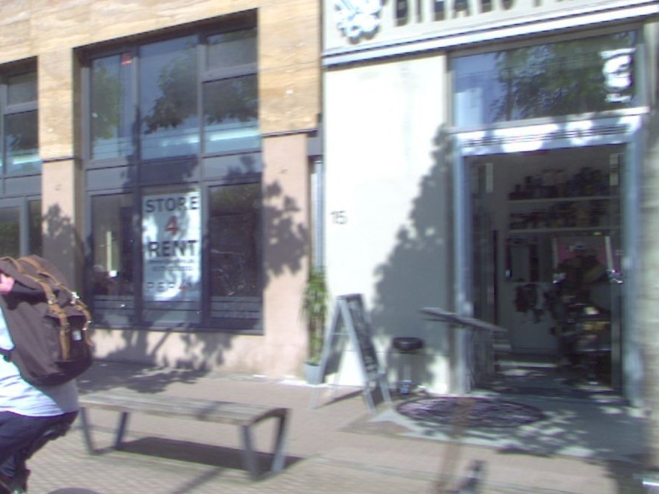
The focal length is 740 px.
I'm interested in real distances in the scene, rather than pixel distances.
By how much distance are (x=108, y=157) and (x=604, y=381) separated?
24.0 feet

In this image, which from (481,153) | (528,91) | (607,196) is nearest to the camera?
(481,153)

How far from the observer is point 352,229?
907cm

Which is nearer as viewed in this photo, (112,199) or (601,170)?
(112,199)

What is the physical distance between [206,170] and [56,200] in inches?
103

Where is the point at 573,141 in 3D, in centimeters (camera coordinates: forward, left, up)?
(837, -250, 106)

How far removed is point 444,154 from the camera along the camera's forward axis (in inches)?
343

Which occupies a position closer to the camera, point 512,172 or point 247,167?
point 247,167

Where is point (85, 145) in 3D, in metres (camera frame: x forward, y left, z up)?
(10.94, 3.77, 1.51)

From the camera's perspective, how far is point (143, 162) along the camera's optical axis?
10537mm

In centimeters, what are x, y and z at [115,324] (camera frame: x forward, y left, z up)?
(248, 75, -26)

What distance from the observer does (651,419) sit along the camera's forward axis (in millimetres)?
7567

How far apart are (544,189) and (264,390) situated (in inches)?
246

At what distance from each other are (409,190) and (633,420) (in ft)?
10.5

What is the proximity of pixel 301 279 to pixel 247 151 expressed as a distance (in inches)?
74.4

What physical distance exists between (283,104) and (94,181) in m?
3.38

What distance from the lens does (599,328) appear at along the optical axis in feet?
32.5

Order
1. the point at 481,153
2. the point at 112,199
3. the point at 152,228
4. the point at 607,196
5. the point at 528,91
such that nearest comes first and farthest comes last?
1. the point at 481,153
2. the point at 152,228
3. the point at 112,199
4. the point at 607,196
5. the point at 528,91

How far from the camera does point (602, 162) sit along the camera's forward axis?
1268 centimetres

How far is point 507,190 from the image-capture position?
13.3 m

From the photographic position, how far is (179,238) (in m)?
10.4

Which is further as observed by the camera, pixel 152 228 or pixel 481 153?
pixel 152 228

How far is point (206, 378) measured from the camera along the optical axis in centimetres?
951
